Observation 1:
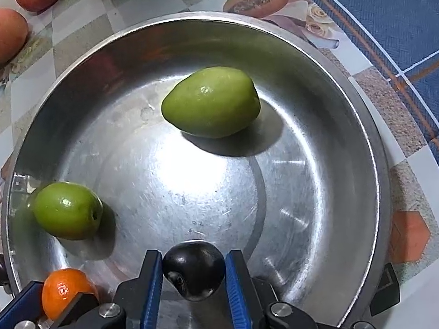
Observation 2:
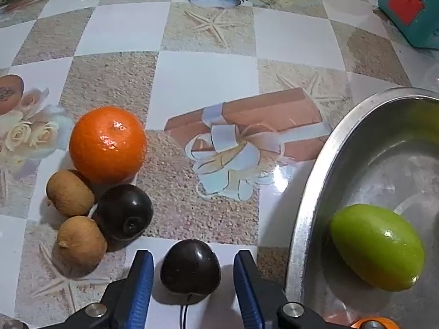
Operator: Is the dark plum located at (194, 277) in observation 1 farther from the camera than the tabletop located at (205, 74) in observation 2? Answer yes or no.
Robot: no
